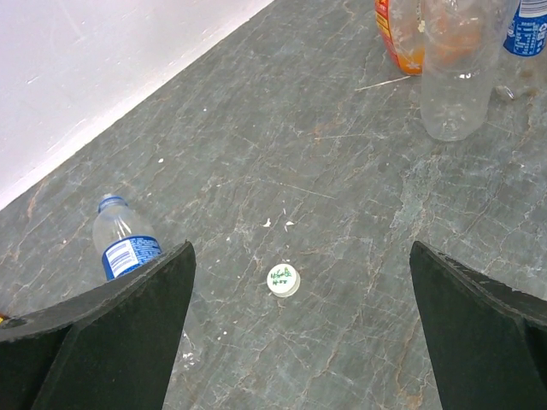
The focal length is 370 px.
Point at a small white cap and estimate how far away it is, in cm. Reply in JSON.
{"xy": [282, 278], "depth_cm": 34.5}
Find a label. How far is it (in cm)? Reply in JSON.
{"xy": [134, 249], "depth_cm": 35.5}
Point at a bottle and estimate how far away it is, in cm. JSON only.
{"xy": [526, 44], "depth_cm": 33.1}
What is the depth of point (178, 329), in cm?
13.0
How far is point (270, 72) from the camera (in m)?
0.539
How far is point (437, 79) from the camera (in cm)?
34.1
